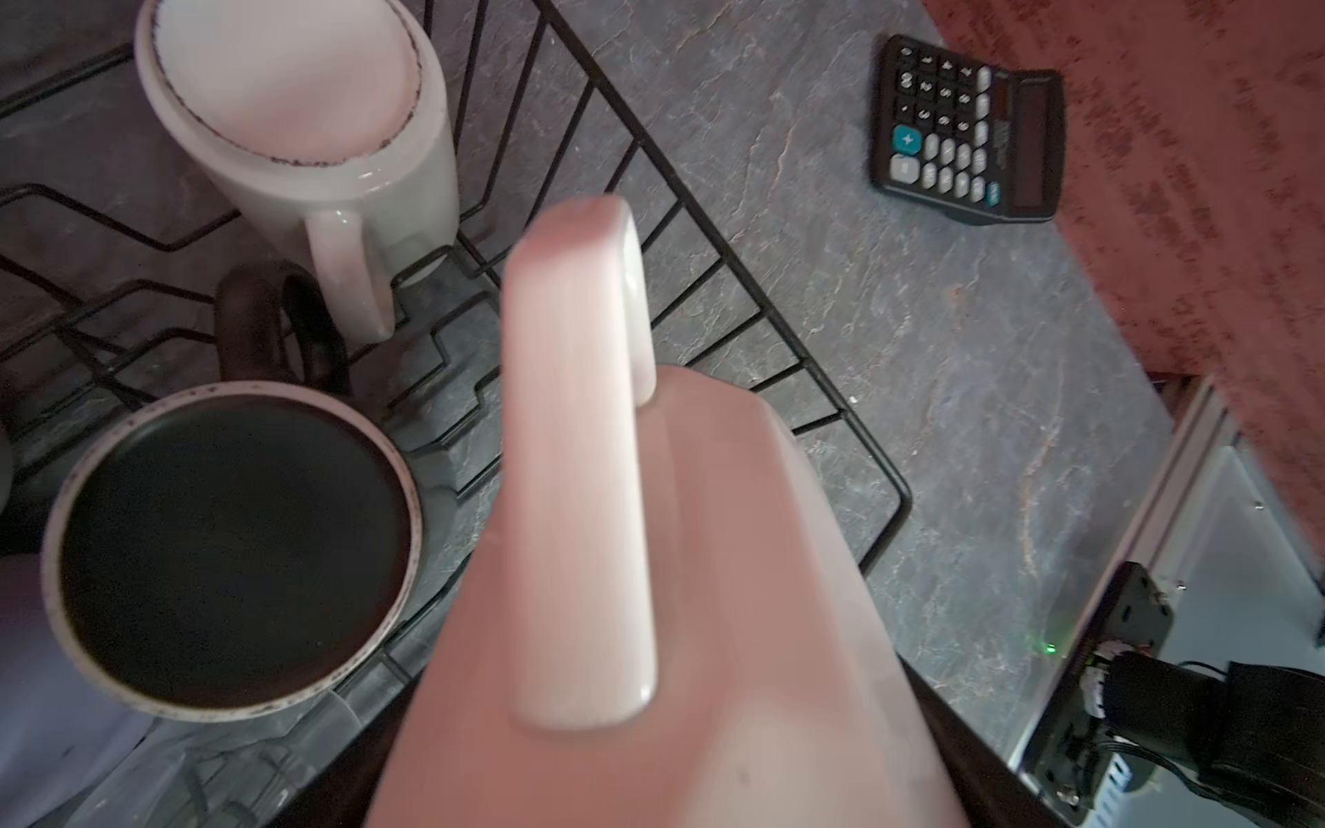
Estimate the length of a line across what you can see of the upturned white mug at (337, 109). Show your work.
True size ≈ 8.1 cm
Edge pixels: (231, 201), (425, 34)
Size in the image = √((425 - 231)² + (201 - 34)²) = 256 px
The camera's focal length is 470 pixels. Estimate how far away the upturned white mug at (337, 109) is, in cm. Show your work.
Depth = focal length × true size / size in the image = 470 × 8.1 / 256 = 14.9 cm
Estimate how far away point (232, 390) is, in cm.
11.9
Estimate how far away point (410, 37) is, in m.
0.157
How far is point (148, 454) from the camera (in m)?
0.113
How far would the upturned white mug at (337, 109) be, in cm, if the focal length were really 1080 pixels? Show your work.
Depth = focal length × true size / size in the image = 1080 × 8.1 / 256 = 34.2 cm
